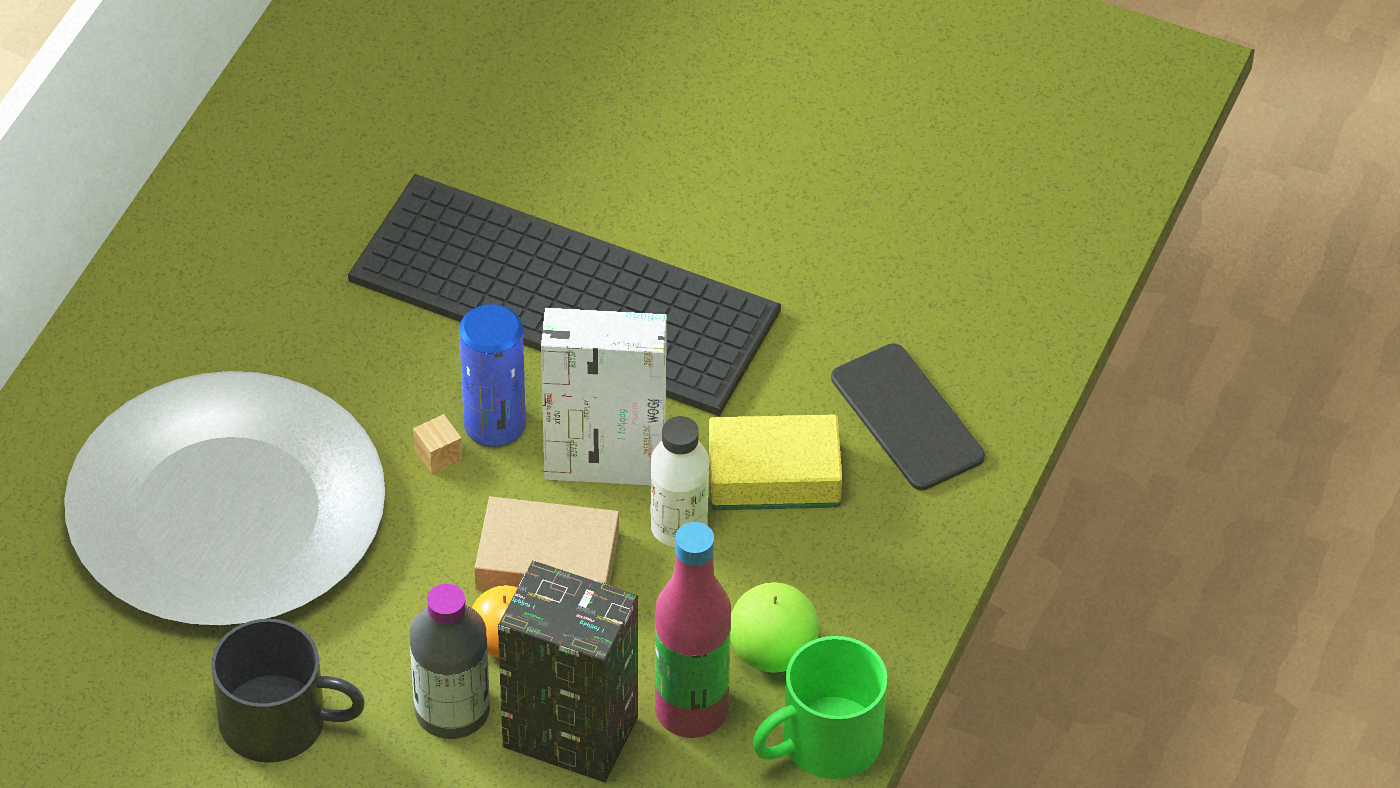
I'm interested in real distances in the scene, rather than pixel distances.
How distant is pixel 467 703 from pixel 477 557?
15.8cm

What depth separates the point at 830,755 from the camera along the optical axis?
3.530 m

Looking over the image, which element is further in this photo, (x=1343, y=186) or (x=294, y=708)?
(x=1343, y=186)

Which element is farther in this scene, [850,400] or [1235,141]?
[1235,141]

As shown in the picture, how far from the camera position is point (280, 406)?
3770mm

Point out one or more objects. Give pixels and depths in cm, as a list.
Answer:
- box [569, 670]: 344.7 cm

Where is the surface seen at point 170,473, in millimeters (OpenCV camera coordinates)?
(-449, 67, 3737)

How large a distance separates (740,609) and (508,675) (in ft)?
0.710

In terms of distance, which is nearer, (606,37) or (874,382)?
(874,382)

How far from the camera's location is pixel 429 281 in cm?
385.7

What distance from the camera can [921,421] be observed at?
148.71 inches

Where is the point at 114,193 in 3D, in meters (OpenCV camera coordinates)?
(-0.517, -0.177, 3.890)

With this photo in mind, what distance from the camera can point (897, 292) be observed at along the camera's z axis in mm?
3878

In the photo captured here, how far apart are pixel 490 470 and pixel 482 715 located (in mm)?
262

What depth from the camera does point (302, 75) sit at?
13.227 ft

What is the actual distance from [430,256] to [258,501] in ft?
0.976

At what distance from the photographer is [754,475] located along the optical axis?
369.8 cm

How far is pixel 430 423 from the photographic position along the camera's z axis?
3741 mm
